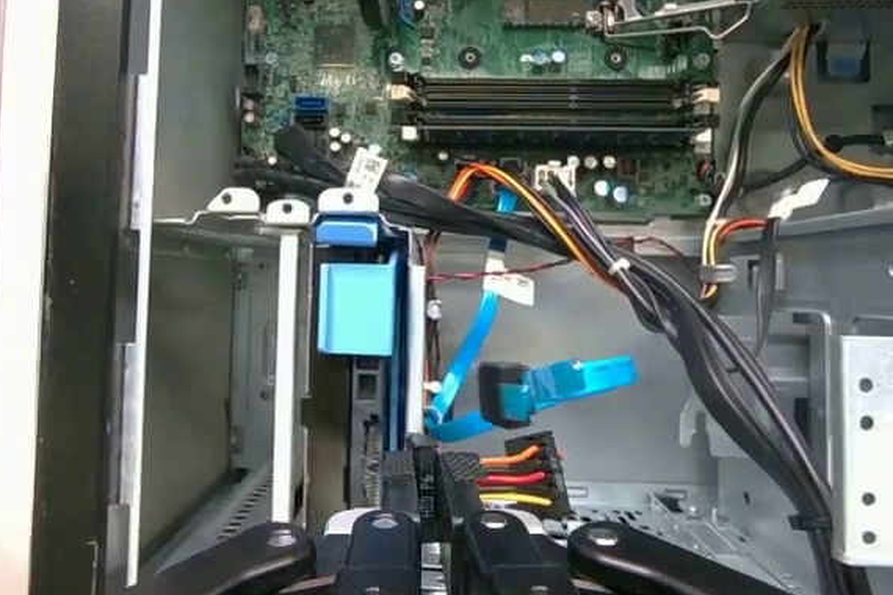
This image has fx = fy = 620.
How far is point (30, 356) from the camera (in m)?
0.350
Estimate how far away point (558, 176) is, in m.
0.291
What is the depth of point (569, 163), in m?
0.306
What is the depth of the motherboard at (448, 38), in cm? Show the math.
Physical size ≈ 24.1 cm
Edge pixels: (247, 37), (712, 40)
Size in pixels = sqrt((712 - 247)^2 + (40 - 37)^2) = 465 px
Depth = focal length * physical size / size in pixels = 620 * 24.1 / 465 = 32.1 cm
